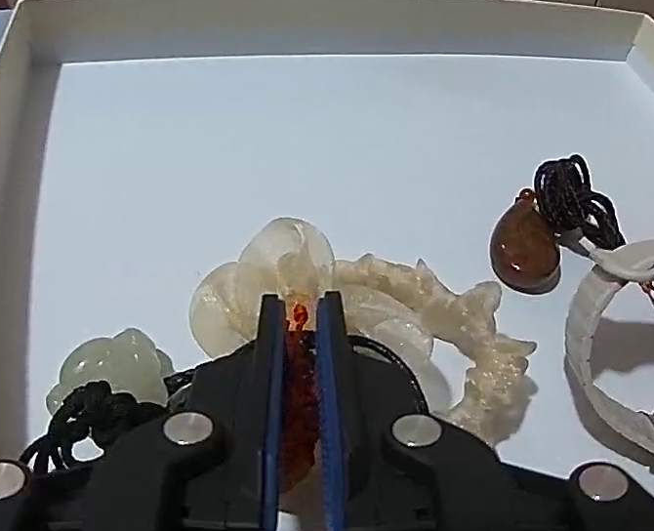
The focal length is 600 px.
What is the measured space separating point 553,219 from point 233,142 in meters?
0.121

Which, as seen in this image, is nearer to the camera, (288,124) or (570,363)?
(570,363)

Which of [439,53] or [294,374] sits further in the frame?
[439,53]

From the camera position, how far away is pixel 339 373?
96mm

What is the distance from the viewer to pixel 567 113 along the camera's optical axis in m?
0.269

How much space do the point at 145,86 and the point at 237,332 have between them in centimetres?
12.8

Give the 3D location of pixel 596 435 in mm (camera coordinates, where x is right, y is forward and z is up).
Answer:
(81, 165, -54)

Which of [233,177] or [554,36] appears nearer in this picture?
[233,177]

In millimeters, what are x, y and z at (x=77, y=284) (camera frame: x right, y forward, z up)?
(-75, 171, -7)

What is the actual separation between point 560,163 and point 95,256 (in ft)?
0.534

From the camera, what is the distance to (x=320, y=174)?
21.8 cm

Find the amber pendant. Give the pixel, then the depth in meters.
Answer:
(528, 252), 0.196 meters

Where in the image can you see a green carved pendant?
[108, 369]

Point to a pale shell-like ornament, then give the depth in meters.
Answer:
(289, 257), 0.161 meters

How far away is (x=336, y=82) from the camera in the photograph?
0.832 feet

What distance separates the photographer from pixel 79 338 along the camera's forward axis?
0.527ft

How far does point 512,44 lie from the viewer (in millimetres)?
287

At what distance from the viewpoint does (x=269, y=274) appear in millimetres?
162

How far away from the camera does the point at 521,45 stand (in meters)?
0.289

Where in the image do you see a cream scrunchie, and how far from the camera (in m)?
(484,345), 0.152 m

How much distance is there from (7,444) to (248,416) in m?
0.085
